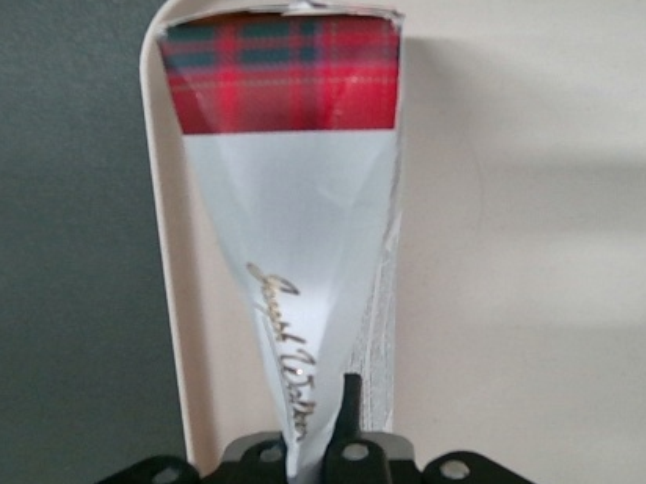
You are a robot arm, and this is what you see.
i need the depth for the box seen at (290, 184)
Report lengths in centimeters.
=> about 11.7 centimeters
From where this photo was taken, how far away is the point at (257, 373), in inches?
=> about 10.1 inches
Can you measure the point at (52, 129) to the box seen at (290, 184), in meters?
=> about 0.163 meters
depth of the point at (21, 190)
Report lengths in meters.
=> about 0.250 meters
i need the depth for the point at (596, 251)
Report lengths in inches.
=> about 9.0 inches
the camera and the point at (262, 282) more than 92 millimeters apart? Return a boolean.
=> true
